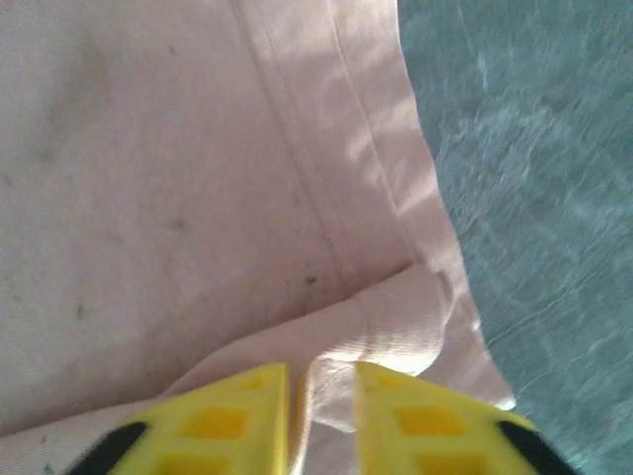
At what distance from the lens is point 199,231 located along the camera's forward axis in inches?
4.95

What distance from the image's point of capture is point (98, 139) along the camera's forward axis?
0.114 meters

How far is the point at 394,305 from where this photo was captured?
121mm

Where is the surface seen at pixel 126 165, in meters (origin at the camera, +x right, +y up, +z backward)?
(-0.059, 0.021, -0.117)

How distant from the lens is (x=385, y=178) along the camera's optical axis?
134 mm

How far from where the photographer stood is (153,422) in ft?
0.208

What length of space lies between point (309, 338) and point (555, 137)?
0.391 feet

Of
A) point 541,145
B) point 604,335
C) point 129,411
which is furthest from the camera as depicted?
point 604,335

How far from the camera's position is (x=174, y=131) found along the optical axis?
118mm

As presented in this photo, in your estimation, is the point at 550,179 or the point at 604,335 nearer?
the point at 550,179

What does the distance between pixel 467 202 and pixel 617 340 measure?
0.103m

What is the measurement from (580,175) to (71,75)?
0.180 metres

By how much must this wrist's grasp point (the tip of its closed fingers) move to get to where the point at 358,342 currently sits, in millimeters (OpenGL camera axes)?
(11, 3, -20)

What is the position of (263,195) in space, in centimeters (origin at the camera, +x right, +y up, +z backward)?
(-1.9, 1.3, -12.8)

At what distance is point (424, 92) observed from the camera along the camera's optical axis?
0.433 ft

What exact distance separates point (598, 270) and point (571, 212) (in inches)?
1.22

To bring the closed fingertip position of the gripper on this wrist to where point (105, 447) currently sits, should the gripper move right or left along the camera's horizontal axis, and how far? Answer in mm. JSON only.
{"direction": "left", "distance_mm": 32}

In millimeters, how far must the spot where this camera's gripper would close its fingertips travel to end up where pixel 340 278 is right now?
50

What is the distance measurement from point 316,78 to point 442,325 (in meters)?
0.090

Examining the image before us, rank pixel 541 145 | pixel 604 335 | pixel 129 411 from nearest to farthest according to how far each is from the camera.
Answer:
pixel 129 411, pixel 541 145, pixel 604 335

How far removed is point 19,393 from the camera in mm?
124

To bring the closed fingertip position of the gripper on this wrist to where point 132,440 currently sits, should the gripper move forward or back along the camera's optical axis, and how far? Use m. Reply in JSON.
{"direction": "back", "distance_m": 0.035}

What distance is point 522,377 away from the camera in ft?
0.541

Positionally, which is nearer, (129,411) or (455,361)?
(129,411)

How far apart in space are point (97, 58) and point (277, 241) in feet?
0.249

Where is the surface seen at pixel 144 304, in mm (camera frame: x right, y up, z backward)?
(-58, -23, -127)
